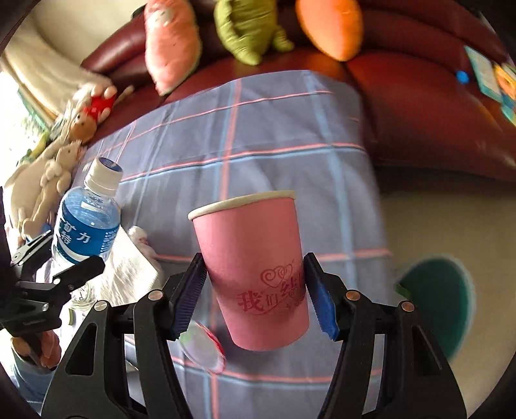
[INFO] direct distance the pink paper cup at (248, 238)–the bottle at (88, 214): 13 centimetres.
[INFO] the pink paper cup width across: 5 centimetres.
